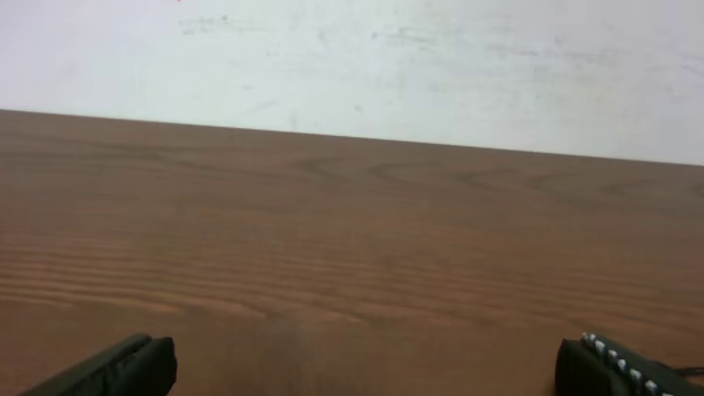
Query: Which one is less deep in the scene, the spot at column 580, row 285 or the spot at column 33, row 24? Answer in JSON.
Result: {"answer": "spot at column 580, row 285"}
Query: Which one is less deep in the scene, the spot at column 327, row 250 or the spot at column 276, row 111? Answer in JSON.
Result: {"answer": "spot at column 327, row 250"}
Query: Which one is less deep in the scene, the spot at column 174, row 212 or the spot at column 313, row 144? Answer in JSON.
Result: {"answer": "spot at column 174, row 212"}
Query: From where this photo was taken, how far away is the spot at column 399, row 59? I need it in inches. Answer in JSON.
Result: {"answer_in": 21.7}
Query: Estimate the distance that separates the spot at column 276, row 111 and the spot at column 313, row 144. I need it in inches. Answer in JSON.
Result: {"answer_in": 2.6}
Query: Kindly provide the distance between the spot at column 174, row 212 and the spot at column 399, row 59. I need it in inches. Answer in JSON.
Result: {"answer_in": 13.0}
